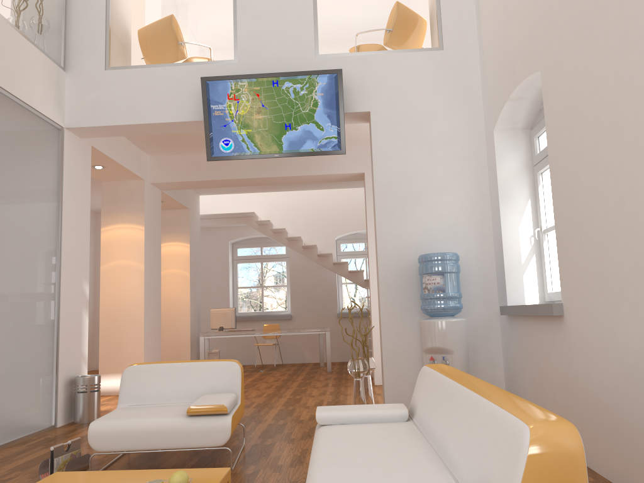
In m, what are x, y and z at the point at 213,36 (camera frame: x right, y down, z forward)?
(-1.13, -2.15, 5.83)

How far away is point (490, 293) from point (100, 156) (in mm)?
4791

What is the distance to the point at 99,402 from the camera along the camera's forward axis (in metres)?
5.66

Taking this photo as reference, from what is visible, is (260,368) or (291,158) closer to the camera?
(291,158)

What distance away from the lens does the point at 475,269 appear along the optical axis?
17.6 feet

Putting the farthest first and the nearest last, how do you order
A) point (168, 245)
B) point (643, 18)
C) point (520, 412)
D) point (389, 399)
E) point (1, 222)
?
point (168, 245) > point (389, 399) > point (1, 222) > point (643, 18) > point (520, 412)

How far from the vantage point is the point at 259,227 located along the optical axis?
1136 cm

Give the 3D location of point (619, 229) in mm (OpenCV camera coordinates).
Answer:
(1533, -63, 2872)

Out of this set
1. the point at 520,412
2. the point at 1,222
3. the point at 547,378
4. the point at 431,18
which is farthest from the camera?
the point at 431,18

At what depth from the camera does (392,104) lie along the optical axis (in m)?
5.61

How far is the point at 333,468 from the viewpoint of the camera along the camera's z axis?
88.4 inches

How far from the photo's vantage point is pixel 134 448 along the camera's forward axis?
3.54 metres

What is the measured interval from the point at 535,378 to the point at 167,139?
5.48 m

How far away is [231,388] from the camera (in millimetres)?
4194

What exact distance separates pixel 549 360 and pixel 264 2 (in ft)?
14.5

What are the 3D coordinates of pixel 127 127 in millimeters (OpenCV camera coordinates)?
(-2021, -1189, 5811)

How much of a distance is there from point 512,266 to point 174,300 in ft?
21.8

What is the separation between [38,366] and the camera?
513 cm

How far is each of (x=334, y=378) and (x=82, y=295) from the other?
4.15 metres

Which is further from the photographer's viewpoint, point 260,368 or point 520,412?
point 260,368

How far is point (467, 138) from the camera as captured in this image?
552cm

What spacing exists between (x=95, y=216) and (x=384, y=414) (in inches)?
419

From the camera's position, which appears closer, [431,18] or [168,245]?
[431,18]
